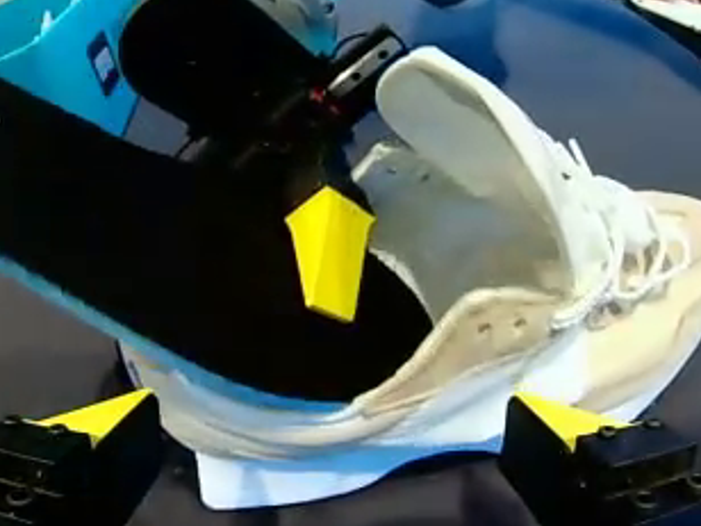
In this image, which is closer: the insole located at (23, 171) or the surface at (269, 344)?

insole located at (23, 171)

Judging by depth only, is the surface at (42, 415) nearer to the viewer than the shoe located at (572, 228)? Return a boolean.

false

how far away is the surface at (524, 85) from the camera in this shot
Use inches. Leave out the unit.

15.7

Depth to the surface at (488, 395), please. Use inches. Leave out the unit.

5.9

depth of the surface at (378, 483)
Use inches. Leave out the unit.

7.8

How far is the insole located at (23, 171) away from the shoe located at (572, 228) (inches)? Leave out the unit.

5.8

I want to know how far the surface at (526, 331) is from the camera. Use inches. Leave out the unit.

5.3

